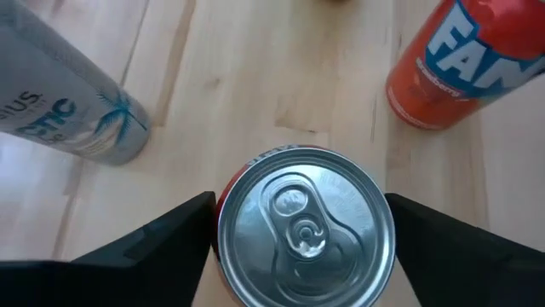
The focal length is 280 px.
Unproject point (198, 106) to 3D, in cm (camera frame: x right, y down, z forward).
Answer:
(-6.2, -4.0, 22.4)

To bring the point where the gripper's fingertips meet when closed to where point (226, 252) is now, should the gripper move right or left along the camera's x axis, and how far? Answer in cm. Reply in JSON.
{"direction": "left", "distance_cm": 2.5}

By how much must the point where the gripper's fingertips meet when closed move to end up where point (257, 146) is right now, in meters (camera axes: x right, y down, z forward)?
(-0.024, -0.027, 0.105)

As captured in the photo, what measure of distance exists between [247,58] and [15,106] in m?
0.158

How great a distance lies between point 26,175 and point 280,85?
210 millimetres

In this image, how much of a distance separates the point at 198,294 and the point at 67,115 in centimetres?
13.8

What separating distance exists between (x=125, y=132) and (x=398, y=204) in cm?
17.6

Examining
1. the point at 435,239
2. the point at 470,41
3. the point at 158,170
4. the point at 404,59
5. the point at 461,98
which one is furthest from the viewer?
the point at 158,170

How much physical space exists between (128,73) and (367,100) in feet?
0.659

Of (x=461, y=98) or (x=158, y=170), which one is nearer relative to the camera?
(x=461, y=98)

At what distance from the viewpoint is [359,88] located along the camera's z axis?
226 mm

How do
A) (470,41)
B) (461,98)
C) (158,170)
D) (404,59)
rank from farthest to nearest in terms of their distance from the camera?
(158,170) > (404,59) > (461,98) > (470,41)

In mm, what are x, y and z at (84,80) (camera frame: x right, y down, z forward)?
(-101, -40, 145)

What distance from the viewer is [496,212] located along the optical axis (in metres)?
0.201

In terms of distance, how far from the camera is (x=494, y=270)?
5.8 centimetres

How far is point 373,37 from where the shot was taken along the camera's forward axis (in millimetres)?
238

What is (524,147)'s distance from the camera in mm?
212

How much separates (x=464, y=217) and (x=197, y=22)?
10.55 inches

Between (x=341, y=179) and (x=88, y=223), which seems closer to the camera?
(x=341, y=179)

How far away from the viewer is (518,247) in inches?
2.51

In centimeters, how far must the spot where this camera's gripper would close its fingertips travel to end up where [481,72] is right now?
11.5

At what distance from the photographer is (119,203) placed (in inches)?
8.09

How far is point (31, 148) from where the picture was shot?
216 millimetres

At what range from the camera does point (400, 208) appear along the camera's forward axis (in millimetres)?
92

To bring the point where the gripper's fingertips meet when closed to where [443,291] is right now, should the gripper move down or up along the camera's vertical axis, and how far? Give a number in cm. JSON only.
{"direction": "down", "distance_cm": 1.7}

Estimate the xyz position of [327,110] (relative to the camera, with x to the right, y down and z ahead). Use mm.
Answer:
(42, -37, 222)
